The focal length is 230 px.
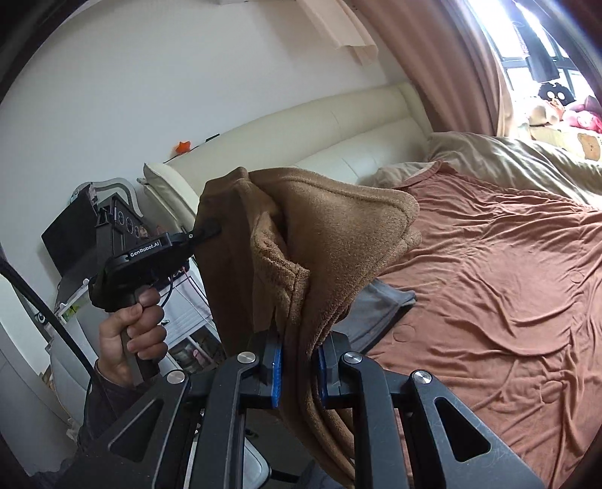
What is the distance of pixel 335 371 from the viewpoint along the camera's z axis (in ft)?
0.243

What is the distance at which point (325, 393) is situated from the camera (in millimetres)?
67

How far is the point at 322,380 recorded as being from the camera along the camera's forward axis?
7.3 cm

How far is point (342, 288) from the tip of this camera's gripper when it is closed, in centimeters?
5.0

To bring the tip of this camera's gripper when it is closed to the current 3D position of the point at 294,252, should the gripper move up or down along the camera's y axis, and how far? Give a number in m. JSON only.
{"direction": "up", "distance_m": 0.038}

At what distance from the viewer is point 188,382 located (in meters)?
0.062

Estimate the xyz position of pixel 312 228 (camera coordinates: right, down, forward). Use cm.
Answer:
(0.6, -1.3, 10.9)

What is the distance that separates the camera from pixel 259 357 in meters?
0.080

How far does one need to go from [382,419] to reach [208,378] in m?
0.057

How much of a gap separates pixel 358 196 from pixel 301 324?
0.211 ft

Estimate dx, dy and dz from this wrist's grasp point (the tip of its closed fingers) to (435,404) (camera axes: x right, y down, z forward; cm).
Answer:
(4.0, 0.9, -7.6)

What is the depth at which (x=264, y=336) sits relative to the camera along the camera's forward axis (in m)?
0.093

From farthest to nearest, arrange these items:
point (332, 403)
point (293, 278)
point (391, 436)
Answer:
point (293, 278) → point (332, 403) → point (391, 436)

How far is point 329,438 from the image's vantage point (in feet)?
0.289

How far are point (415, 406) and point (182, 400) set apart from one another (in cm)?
7.0

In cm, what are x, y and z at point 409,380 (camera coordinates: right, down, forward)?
(3.6, 4.1, 6.5)

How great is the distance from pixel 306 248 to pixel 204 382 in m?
0.070

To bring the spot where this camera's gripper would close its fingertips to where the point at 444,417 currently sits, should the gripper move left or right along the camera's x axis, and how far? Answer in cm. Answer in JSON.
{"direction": "right", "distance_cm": 4.3}

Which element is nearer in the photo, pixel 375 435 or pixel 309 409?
pixel 375 435

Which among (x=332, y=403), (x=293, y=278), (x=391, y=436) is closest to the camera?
(x=391, y=436)

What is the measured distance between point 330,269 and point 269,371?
4.6 cm

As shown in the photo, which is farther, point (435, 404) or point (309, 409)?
point (309, 409)

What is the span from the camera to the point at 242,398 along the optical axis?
0.063 metres

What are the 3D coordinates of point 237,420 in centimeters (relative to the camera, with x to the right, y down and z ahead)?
(-1.7, 4.4, 5.1)

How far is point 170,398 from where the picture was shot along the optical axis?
2.10 inches

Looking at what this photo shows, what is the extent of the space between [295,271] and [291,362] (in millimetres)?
38
